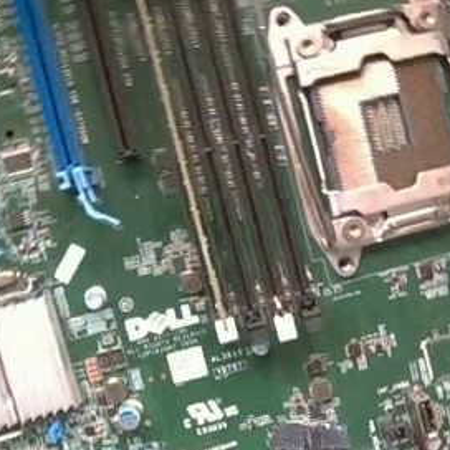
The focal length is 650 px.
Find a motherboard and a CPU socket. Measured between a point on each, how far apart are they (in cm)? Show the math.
Motherboard: pixel (224, 166), depth ≈ 24.1 cm
CPU socket: pixel (378, 100), depth ≈ 24.5 cm
Difference in the image plane ≈ 6.3 cm
Depth difference = 24.5 − 24.1 = 0.4 cm
Total distance = √(difference in the image plane² + depth difference²) = √(6.3² + 0.4²) = 6.3 cm
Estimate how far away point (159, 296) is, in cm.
24.2
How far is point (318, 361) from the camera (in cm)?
24.7
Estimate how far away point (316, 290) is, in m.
0.25
